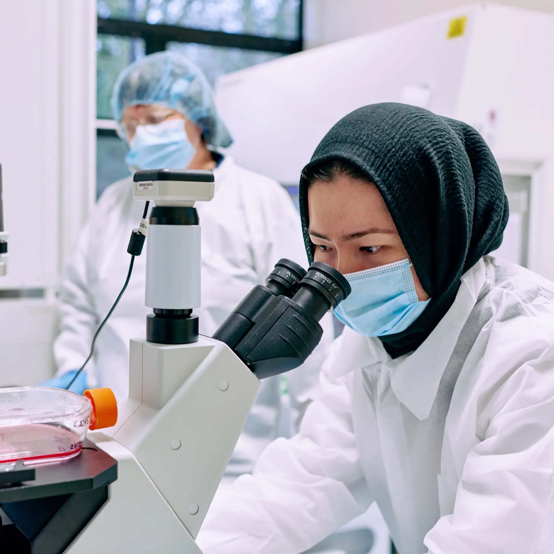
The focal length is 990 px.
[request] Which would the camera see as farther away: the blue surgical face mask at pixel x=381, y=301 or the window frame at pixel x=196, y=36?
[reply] The window frame
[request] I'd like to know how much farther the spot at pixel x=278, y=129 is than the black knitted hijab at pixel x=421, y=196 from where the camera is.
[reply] About 1.50 m
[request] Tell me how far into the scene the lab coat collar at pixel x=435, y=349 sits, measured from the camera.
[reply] About 1.29 m
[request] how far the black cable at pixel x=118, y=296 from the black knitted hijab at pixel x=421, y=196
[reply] About 0.40 m
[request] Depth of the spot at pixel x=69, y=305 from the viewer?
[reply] About 2.29 m
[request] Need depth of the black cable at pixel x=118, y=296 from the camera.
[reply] About 1.15 m
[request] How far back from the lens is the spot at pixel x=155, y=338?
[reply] About 1.04 m
